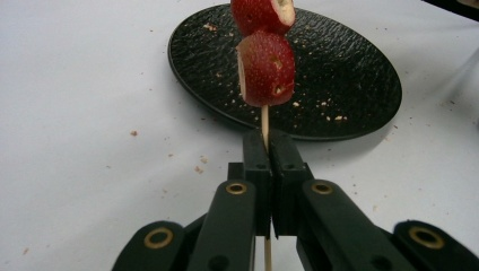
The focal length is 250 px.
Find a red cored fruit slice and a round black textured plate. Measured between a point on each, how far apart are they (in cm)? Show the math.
Red cored fruit slice: at (264, 52), depth ≈ 8.2 cm
Round black textured plate: at (343, 104), depth ≈ 20.0 cm
Gap in the image plane ≈ 7.7 cm
Depth gap = 20.0 − 8.2 = 11.8 cm
Total distance = √(gap in the image plane² + depth gap²) = √(7.7² + 11.8²) = 14.1 cm
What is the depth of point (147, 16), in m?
0.28
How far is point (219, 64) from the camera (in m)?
0.21
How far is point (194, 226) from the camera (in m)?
0.07
